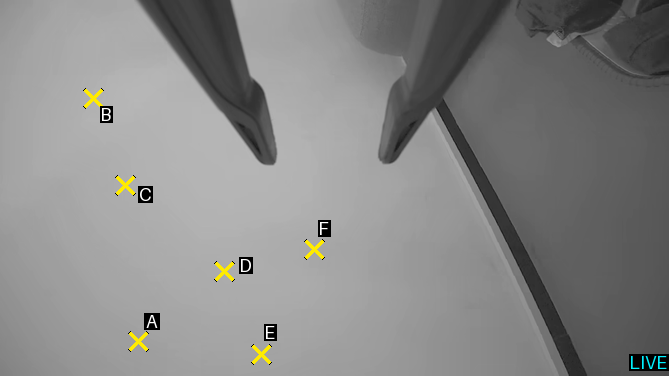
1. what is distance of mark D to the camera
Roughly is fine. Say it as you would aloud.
fifty-eight centimetres
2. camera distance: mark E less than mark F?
yes
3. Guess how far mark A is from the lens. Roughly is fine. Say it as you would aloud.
fifty centimetres
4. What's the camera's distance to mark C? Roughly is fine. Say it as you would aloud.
sixty-seven centimetres
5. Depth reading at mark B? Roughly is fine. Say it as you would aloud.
eighty-two centimetres
